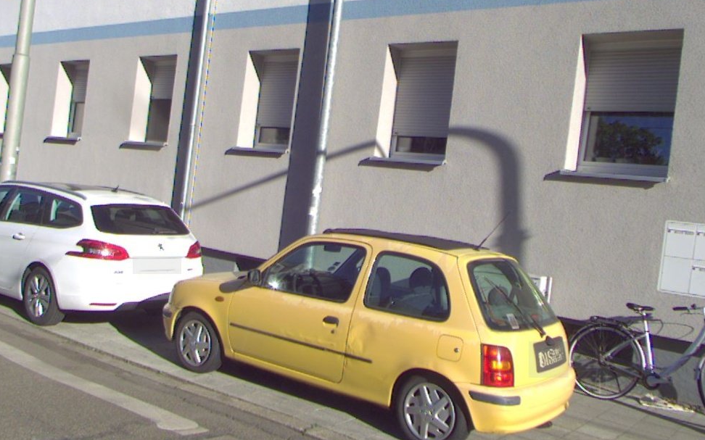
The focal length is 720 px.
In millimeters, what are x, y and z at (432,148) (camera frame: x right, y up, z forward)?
(1063, 914, 9684)

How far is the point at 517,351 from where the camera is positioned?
494 cm

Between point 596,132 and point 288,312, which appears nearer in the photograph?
point 288,312

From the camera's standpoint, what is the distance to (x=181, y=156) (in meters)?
11.6

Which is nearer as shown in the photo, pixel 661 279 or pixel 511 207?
pixel 661 279

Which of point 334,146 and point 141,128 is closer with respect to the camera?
point 334,146

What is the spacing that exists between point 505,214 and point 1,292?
5858 mm

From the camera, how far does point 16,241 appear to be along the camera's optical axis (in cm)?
777

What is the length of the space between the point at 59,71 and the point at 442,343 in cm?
1166

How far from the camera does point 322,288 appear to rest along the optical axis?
647 centimetres

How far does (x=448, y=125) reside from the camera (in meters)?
9.33

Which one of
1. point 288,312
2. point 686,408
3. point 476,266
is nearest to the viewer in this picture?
point 476,266

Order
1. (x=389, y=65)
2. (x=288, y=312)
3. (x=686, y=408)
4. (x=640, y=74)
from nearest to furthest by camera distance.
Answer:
(x=288, y=312) → (x=686, y=408) → (x=640, y=74) → (x=389, y=65)

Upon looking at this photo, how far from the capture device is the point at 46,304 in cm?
730

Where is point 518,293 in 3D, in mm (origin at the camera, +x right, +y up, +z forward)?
(1320, -572, 5867)

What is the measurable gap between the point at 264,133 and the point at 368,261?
6.26 meters

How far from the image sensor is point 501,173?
335 inches

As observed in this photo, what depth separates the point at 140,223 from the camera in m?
7.60

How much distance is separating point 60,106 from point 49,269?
770cm

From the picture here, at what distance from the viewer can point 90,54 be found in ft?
43.6

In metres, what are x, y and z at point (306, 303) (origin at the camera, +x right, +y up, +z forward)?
(-0.37, -0.64, 5.68)

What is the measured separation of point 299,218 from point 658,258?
4681 mm

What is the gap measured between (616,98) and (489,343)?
173 inches
